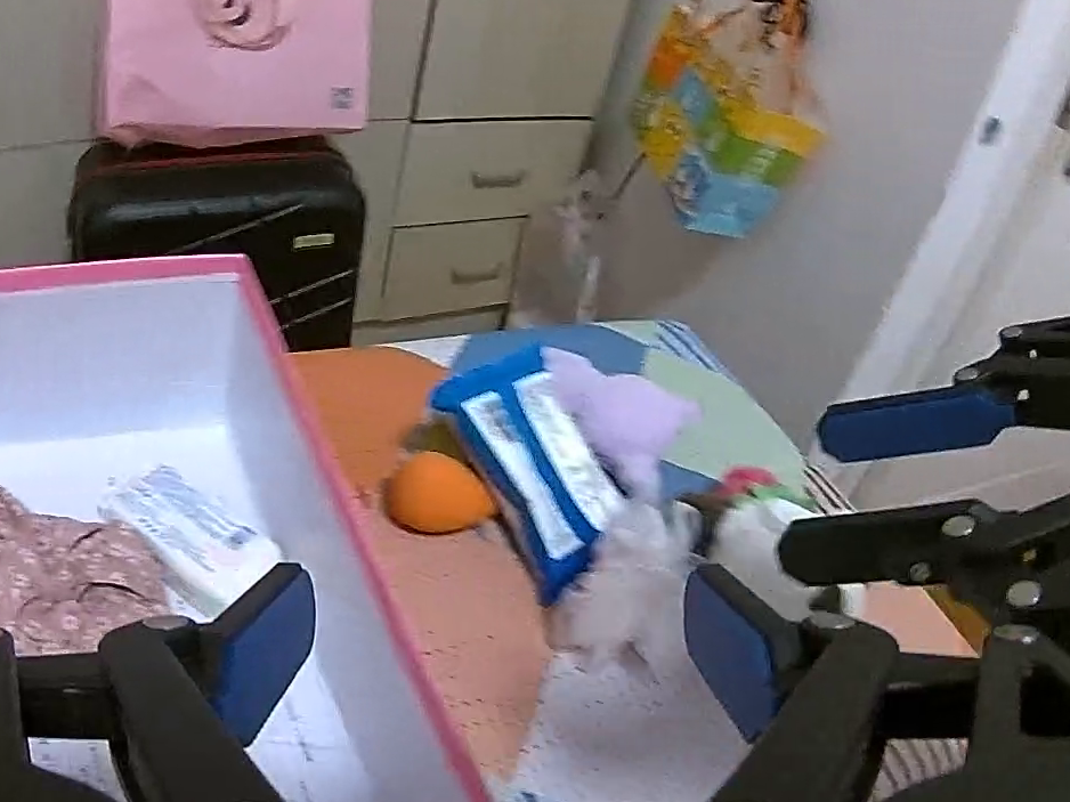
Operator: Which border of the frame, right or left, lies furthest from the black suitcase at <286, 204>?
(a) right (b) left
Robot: (a)
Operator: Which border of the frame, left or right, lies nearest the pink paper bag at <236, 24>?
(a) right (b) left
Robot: (b)
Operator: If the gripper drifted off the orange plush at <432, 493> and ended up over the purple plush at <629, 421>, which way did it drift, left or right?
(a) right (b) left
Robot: (a)
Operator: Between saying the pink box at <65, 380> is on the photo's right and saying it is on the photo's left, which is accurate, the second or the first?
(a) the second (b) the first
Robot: (a)
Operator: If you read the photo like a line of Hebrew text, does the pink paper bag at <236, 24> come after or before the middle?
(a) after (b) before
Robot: (a)
